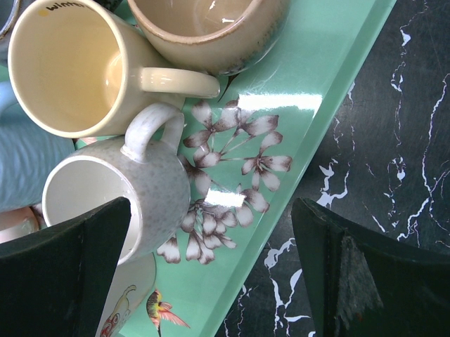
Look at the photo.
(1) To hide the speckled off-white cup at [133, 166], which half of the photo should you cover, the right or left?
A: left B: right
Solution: A
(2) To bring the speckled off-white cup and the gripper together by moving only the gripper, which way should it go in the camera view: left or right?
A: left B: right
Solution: A
